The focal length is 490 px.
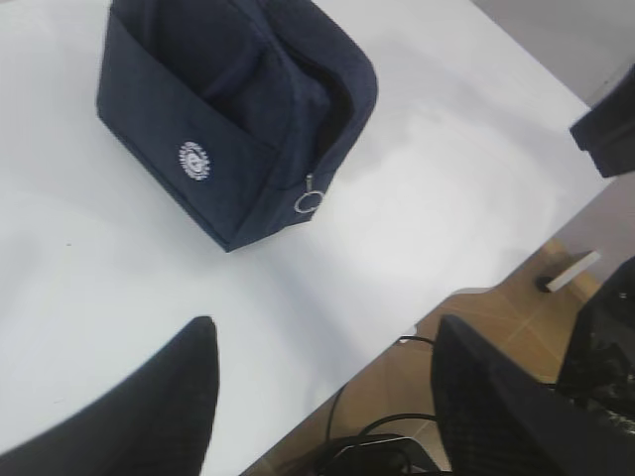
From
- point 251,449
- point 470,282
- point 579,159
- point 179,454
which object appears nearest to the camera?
point 179,454

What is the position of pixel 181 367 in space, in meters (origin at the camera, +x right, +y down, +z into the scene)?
(-0.026, 0.027, 0.092)

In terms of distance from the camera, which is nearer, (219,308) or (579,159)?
(219,308)

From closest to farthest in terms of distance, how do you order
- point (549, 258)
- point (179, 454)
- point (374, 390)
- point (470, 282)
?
point (179, 454)
point (470, 282)
point (374, 390)
point (549, 258)

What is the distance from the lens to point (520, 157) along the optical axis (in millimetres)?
655

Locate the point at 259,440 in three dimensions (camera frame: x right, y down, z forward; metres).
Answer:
(-0.047, 0.177, 0.398)

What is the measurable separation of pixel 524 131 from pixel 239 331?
1.603 feet

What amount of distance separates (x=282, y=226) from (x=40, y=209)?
219 mm

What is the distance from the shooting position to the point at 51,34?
549 mm

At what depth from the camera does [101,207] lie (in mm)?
462

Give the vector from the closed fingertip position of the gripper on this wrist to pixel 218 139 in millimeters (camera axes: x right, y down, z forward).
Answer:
(-81, -98, 270)

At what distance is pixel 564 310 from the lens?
1495 millimetres

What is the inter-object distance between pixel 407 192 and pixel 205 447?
0.486 m

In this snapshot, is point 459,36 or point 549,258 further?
point 549,258

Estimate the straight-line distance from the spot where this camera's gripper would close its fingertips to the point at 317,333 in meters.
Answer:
0.344

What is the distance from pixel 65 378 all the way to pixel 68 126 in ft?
0.827

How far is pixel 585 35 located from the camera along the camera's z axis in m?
0.958

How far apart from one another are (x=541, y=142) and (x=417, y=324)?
1.155ft

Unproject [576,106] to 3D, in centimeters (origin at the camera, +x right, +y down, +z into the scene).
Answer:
(39.3, -17.6, 74.7)

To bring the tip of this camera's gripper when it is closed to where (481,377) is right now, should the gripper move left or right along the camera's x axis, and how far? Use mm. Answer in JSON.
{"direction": "right", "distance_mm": 28}

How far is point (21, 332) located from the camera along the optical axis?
1.283 feet

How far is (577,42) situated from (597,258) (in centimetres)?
74.9

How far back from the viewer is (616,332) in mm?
505

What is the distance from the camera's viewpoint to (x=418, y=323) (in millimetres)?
497

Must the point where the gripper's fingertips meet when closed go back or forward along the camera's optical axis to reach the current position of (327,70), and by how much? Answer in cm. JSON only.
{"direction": "forward", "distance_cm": 25.6}

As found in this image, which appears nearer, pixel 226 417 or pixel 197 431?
pixel 197 431

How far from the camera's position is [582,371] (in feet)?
1.656
